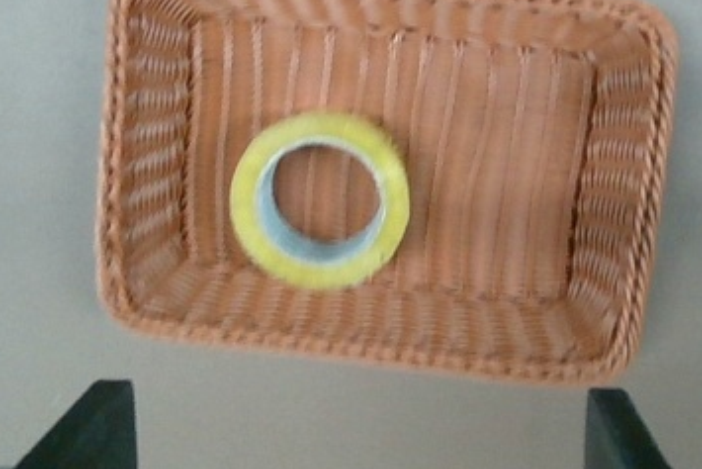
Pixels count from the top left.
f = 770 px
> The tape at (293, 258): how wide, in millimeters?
113mm
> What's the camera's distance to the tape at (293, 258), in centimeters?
49.2cm
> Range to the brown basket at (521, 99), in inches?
20.5in
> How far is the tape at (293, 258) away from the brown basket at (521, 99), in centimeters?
18.4cm
